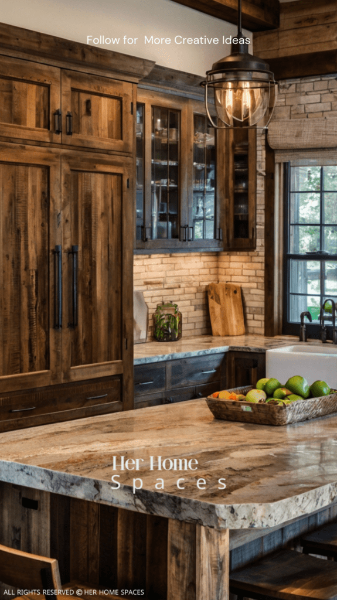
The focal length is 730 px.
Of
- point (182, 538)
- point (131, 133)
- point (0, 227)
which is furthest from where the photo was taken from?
point (131, 133)

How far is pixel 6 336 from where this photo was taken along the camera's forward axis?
3971mm

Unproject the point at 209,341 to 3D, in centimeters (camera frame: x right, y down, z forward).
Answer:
(33, 33, 580)

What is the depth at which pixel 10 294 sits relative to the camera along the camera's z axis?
3977 mm

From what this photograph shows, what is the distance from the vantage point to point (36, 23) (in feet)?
14.4

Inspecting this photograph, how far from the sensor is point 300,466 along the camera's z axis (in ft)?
7.90

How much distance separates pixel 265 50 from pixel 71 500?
463 centimetres

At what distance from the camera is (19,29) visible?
12.8 ft

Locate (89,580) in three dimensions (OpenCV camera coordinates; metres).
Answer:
(-0.26, 0.94, 2.45)

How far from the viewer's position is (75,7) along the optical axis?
182 inches

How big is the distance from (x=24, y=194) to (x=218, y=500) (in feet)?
8.15

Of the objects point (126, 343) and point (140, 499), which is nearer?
point (140, 499)

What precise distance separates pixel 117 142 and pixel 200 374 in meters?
1.85

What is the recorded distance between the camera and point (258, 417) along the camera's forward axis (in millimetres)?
3020

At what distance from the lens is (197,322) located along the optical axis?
623cm

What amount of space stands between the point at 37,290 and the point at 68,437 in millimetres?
1486

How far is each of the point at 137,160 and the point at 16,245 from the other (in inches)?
58.3

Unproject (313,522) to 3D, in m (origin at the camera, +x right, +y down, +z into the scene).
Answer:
(0.58, 0.88, 2.88)

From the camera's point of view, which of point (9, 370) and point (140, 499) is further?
point (9, 370)

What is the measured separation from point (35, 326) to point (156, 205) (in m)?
1.61

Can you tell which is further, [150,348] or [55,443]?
[150,348]

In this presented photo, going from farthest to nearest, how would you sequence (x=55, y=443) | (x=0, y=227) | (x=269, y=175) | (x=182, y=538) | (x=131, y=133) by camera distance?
(x=269, y=175), (x=131, y=133), (x=0, y=227), (x=55, y=443), (x=182, y=538)

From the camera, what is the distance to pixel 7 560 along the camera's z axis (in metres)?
1.82
